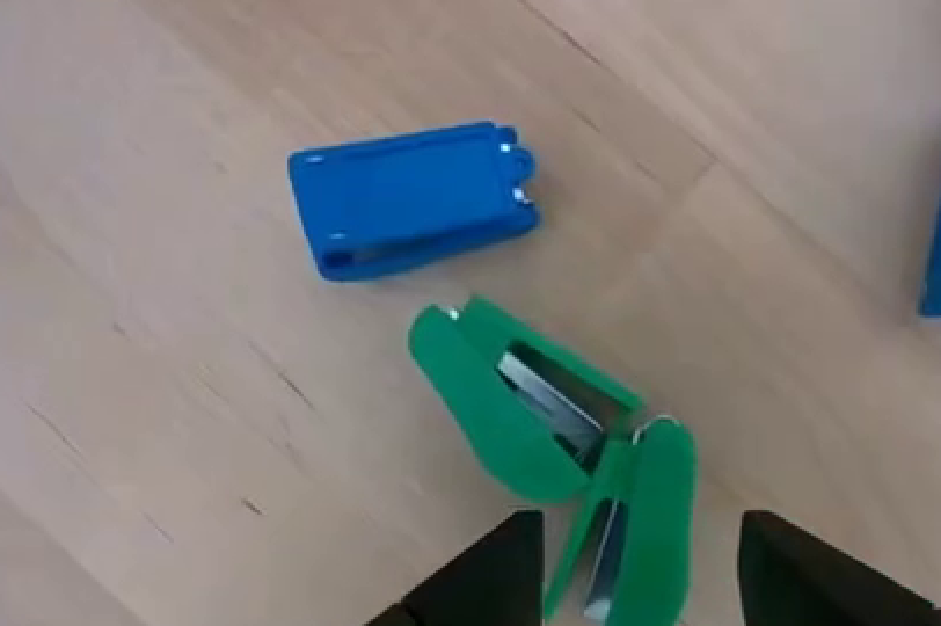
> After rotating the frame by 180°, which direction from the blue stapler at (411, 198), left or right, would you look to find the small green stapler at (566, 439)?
left
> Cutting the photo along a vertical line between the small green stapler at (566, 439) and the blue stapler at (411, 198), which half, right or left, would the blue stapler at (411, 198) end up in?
left
